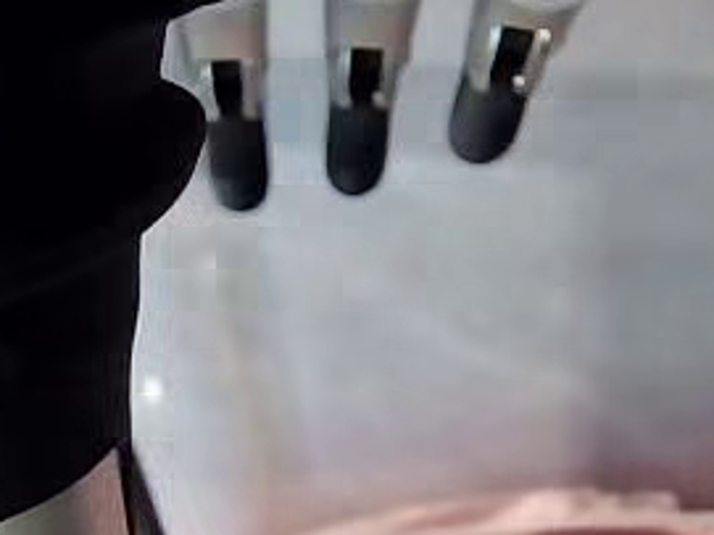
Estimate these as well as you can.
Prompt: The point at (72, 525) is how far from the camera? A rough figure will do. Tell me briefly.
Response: Seen from the camera, the point at (72, 525) lies at a depth of 8 cm.

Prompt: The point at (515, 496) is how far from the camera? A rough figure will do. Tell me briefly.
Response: Seen from the camera, the point at (515, 496) lies at a depth of 30 cm.

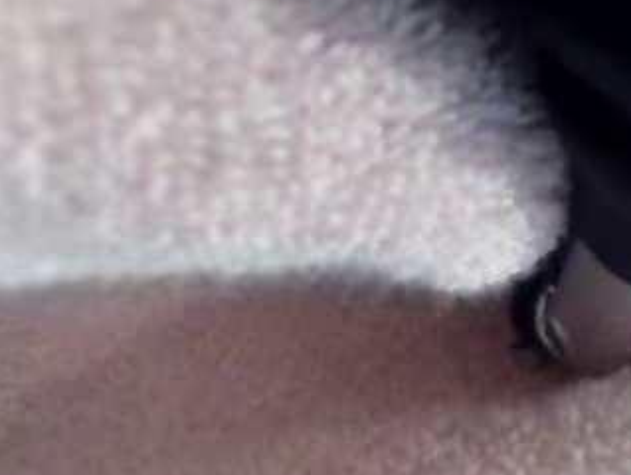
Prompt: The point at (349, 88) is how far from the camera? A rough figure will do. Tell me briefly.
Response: Seen from the camera, the point at (349, 88) lies at a depth of 7 cm.

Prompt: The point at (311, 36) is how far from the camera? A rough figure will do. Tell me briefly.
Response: Seen from the camera, the point at (311, 36) lies at a depth of 7 cm.

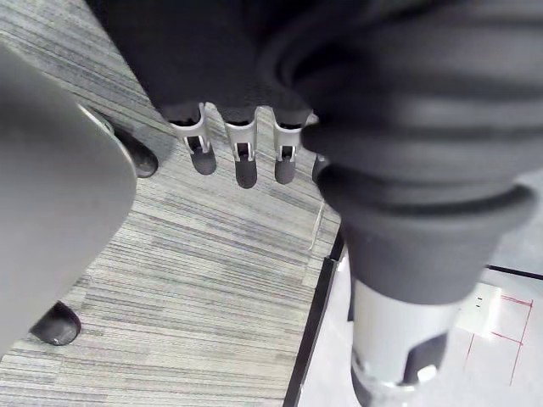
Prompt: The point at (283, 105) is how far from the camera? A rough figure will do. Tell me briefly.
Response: Seen from the camera, the point at (283, 105) lies at a depth of 9 cm.

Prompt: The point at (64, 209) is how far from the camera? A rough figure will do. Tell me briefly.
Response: Seen from the camera, the point at (64, 209) lies at a depth of 11 cm.

